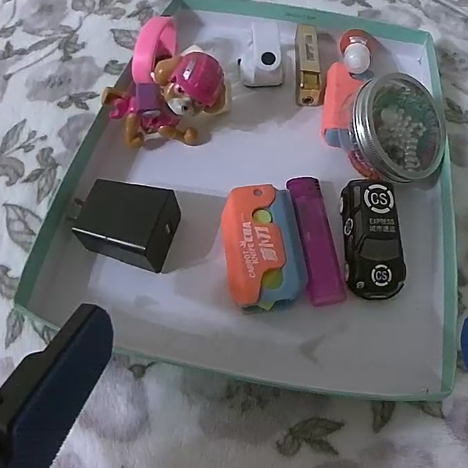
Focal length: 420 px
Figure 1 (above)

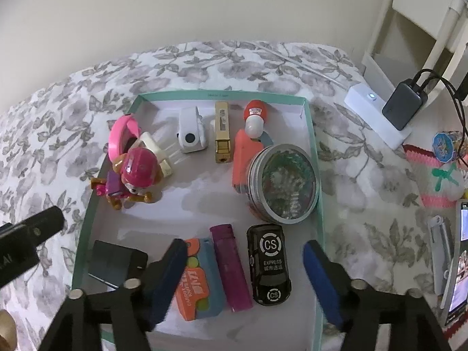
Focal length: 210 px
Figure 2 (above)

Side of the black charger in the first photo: left.
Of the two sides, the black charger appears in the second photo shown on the right.
